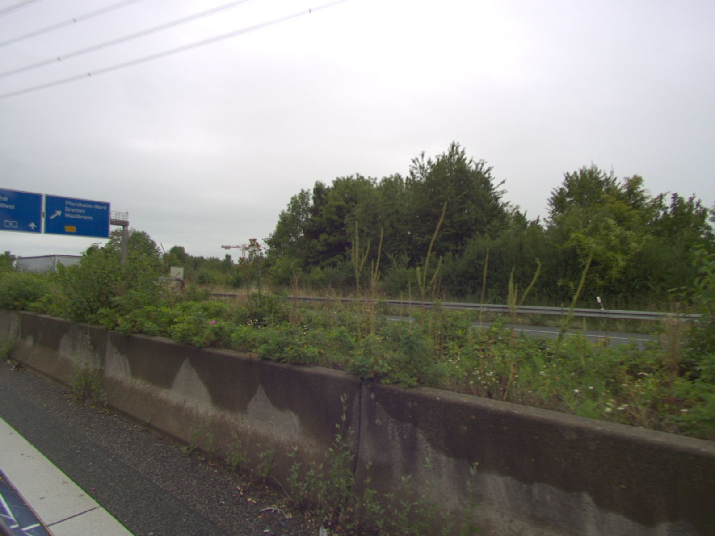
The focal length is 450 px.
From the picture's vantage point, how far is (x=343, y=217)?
42.2m

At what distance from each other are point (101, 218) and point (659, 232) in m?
54.5

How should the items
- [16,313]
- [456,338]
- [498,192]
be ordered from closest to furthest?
[16,313], [456,338], [498,192]

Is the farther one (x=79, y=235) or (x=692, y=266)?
(x=79, y=235)

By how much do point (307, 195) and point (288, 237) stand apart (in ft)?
15.7

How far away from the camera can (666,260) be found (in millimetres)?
19784

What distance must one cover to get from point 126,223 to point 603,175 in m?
51.6

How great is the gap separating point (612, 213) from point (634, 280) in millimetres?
3646

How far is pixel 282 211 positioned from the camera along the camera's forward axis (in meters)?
48.6

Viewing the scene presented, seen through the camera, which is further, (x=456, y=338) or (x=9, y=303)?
(x=456, y=338)

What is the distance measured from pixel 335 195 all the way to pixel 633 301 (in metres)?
28.2

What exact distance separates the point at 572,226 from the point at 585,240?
45.1 inches

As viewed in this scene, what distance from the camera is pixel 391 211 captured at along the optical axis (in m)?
38.2

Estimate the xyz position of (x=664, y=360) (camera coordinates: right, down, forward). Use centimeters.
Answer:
(650, 190, 960)

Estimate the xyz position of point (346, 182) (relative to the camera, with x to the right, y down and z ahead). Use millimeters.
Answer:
(-1047, -8324, 44359)

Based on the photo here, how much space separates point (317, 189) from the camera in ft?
148

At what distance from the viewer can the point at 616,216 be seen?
22.3 metres

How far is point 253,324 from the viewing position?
6455 mm

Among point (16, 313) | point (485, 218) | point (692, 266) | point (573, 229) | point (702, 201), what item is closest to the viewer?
point (16, 313)

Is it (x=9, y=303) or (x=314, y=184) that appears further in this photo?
(x=314, y=184)

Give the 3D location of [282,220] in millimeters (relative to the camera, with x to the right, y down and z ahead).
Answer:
(-7804, -4836, 46330)

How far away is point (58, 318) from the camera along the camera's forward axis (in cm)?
682

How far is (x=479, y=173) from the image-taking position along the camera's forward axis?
31.9 metres
